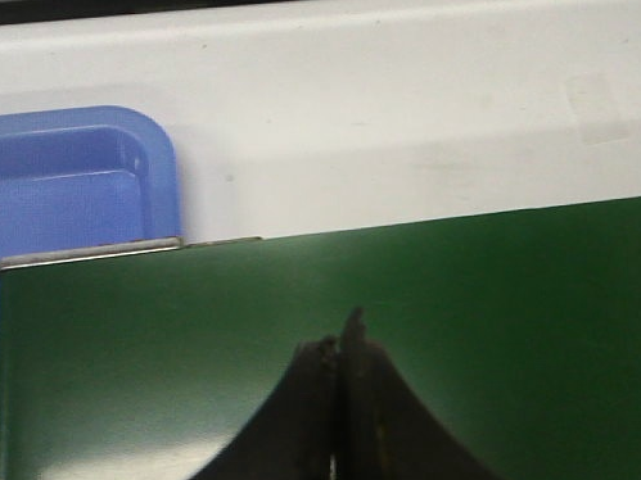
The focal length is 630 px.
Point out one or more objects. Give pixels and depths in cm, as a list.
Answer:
- blue tray (45, 177): 35.0 cm

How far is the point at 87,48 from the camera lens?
1.264 ft

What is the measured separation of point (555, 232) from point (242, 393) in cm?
15.5

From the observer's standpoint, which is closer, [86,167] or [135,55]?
[86,167]

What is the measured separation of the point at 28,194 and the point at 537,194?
28.2 centimetres

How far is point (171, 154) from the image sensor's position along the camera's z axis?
1.072ft

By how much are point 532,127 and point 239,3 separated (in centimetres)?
20.1

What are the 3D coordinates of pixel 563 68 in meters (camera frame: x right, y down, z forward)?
(0.153, -0.108, 0.395)

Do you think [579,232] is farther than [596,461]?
Yes

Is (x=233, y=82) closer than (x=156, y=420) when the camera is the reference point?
No

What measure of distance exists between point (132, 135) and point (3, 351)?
127 millimetres

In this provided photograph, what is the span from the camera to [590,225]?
11.21 inches

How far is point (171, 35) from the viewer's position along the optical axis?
0.392 metres

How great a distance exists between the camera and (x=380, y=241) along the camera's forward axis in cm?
27.7

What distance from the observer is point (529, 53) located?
1.307 feet

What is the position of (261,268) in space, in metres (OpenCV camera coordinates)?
(-0.025, 0.012, 0.271)

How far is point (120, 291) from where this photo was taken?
265 millimetres

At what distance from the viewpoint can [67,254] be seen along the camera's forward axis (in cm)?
26.9
